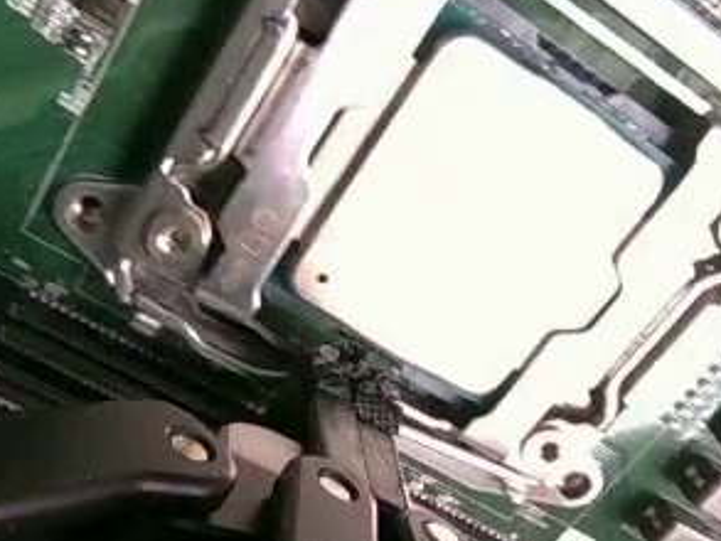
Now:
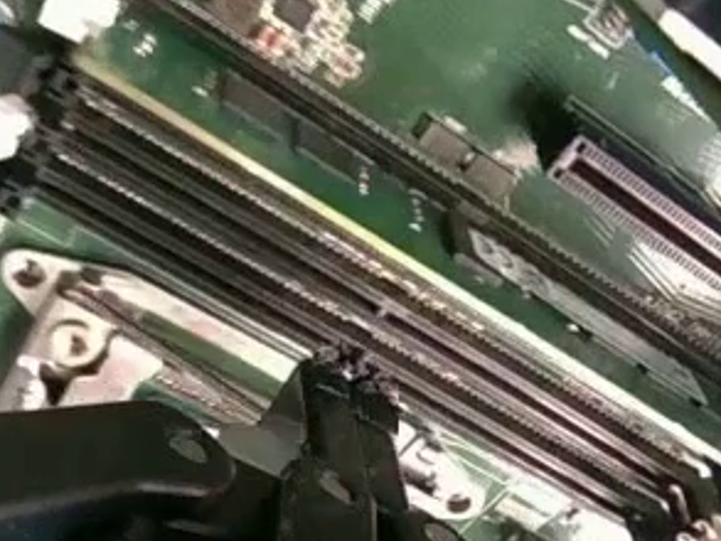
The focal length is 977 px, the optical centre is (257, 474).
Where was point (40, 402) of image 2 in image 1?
[290, 42]
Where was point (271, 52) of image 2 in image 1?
out of view
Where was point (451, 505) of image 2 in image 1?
out of view
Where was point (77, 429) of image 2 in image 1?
on the gripper
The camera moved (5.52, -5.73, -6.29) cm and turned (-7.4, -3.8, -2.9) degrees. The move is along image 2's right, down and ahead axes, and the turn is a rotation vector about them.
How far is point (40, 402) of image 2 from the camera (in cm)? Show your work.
In image 1: (290, 42)
Lens distortion: small
Corrected for the turn = (290, 42) rotated by (7.4, 3.8, 2.9) degrees = (387, -118)
Parallax in y = -118 - 402 = -520 px
Pixels from centre = -118 - 474 = -592 px
Depth = (focal length · move down - pixels from centre · move ahead) / parallax = (977 · (-5.73) - (-592) · (-6.29)) / (-520) = (-5598.21 - 3723.68) / (-520) = -9321.89 / (-520) = 17.9 cm
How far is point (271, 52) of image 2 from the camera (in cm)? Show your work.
In image 1: out of view, so can't triangulate
Depth ≈ 14.2 cm
